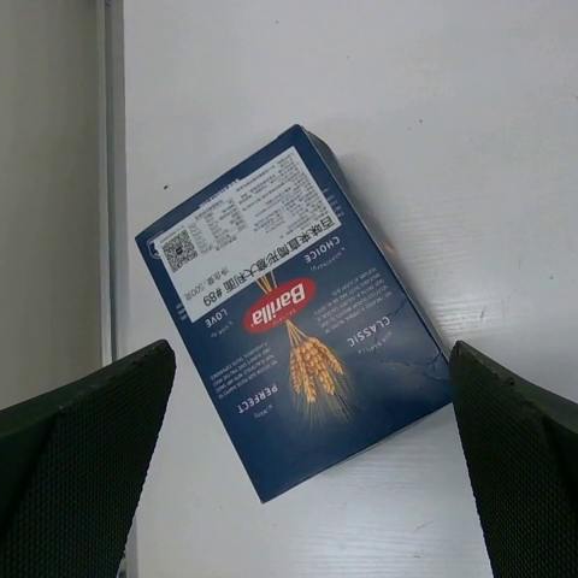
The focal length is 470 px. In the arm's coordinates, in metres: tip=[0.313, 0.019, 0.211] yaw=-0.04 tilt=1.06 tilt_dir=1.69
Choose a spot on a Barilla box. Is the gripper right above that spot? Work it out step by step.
Barilla box: pixel (318, 358)
Where the gripper would land: (377, 356)
Offset right in the picture ≈ -0.034 m
Offset up in the picture ≈ 0.000 m
Picture right, in the arm's axes = (cos(yaw), sin(yaw)) = (cos(-0.04), sin(-0.04)) = (0.999, -0.040)
Picture up, in the arm's axes = (-sin(yaw), cos(yaw)) = (0.040, 0.999)
Move = offset right * picture right + offset up * picture up = -0.034 * (0.999, -0.040) + 0.000 * (0.040, 0.999) = (-0.034, 0.001) m
New position = tip + move = (0.313, 0.019) + (-0.034, 0.001) = (0.279, 0.020) m
Length of the move = sqrt((-0.034)^2 + 0.001^2) = 0.034 m
Lined up (within 0.02 m)? 0.034 >= 0.02, so no
